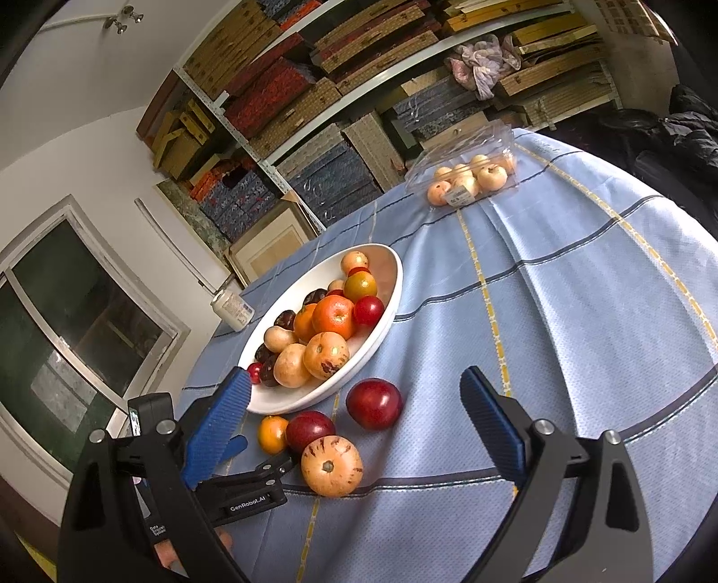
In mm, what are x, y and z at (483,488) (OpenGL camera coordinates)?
(74, -111, -117)

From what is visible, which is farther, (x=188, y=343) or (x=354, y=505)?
(x=188, y=343)

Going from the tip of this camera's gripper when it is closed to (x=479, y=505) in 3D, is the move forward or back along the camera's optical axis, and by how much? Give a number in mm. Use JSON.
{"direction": "back", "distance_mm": 19}

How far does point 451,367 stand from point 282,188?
1.428 meters

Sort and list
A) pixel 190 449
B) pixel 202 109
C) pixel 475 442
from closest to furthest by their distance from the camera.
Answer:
pixel 190 449
pixel 475 442
pixel 202 109

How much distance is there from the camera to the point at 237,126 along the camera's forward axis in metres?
1.083

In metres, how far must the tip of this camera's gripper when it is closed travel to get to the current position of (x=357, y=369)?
0.105

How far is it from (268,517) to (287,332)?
0.702ft

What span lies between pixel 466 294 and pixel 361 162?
1.218 meters

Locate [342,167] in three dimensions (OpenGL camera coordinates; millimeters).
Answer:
(-63, 646, -1286)

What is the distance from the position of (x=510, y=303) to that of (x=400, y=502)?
6.71 inches

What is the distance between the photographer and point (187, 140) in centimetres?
126.3

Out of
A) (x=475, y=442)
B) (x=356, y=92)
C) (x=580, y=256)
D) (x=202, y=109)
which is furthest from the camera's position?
(x=202, y=109)

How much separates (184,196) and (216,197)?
263mm

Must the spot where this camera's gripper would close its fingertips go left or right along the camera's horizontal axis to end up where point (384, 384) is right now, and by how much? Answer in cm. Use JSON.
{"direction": "right", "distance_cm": 2.1}

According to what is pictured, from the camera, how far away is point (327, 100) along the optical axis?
1.037m

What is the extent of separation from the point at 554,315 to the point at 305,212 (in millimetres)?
1349

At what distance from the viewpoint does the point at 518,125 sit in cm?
92.7

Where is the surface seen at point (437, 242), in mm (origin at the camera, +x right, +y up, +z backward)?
(104, 66, -332)

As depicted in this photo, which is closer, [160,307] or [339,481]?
[339,481]

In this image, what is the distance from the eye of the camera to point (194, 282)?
4.836ft

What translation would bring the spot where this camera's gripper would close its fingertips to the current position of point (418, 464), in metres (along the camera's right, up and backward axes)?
(0.041, -0.075, -0.024)

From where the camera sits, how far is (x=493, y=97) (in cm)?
85.4

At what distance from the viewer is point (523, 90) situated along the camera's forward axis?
763mm

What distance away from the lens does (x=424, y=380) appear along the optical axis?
0.651ft

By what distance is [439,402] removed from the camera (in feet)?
0.597

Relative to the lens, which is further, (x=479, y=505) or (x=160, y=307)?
(x=160, y=307)
